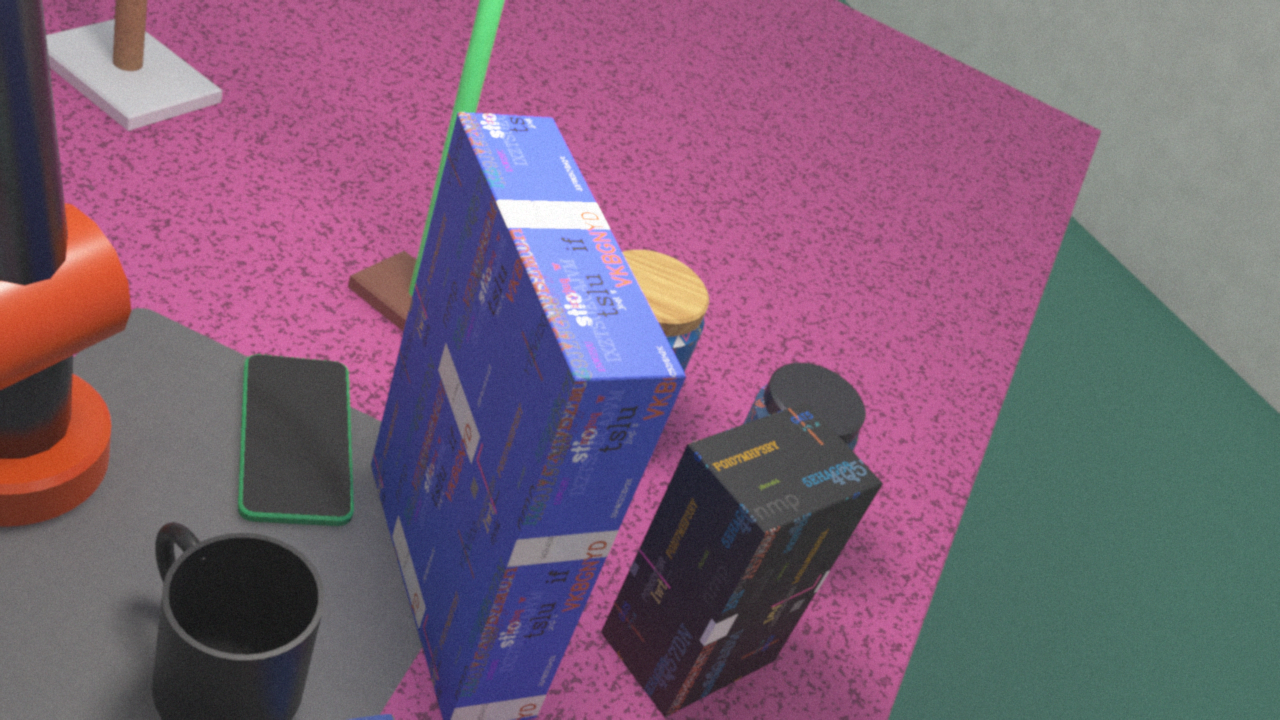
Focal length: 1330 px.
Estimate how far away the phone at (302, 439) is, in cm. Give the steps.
True size ≈ 6.8 cm
Opposite edges: (241, 437), (351, 442)
Apparent size = sqrt((351 - 241)^2 + (442 - 437)^2) = 110 px
Distance from the camera = focal length * true size / apparent size = 1330 * 6.8 / 110 = 82.2 cm
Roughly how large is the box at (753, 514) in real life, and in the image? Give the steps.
True size ≈ 19.5 cm
Opposite edges: (645, 692), (816, 413)
Apparent size = sqrt((816 - 645)^2 + (692 - 413)^2) = 327 px
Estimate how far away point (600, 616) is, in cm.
82.4
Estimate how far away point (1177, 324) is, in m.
2.854
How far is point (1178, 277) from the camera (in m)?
2.866
